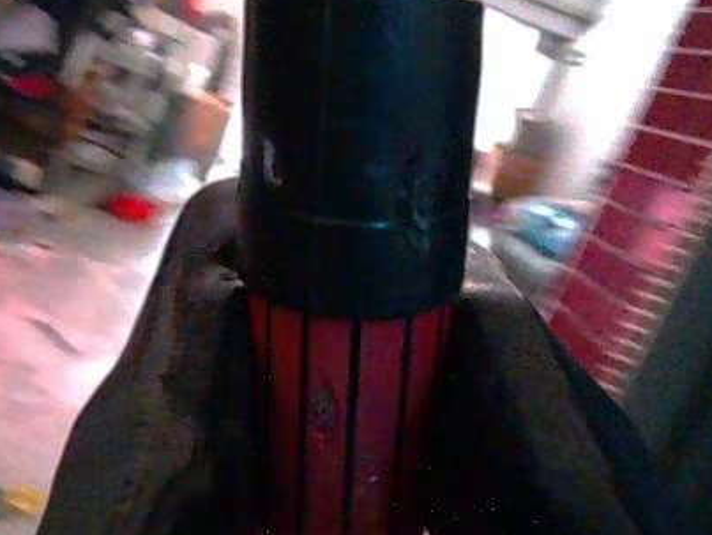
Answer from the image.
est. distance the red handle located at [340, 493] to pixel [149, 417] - 23 mm
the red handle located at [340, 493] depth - 74 mm
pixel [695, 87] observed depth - 838 mm
